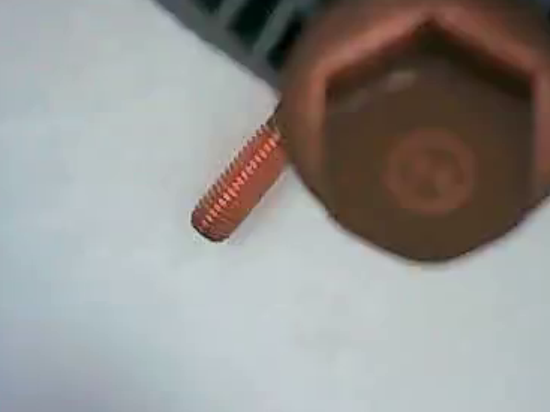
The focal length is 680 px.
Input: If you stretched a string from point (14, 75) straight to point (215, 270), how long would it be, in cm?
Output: Roughly 14.5 cm.
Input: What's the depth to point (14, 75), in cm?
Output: Roughly 34.4 cm.
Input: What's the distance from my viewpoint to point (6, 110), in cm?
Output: Roughly 33.8 cm.
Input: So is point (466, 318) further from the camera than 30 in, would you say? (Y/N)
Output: N.
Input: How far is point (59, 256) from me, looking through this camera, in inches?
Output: Roughly 12.4 in.
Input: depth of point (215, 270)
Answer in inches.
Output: Roughly 12.3 in.
